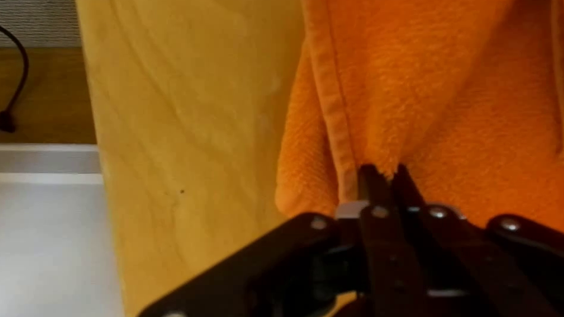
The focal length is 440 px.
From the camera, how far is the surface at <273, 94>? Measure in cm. 17.4 cm
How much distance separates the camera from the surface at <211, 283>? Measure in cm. 9.7 cm
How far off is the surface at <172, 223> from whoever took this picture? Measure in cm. 19.7 cm
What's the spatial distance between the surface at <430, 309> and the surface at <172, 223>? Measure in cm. 13.9 cm
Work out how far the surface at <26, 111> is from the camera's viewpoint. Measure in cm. 101.9 cm
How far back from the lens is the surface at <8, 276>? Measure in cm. 58.2 cm
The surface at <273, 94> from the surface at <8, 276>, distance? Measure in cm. 56.6 cm
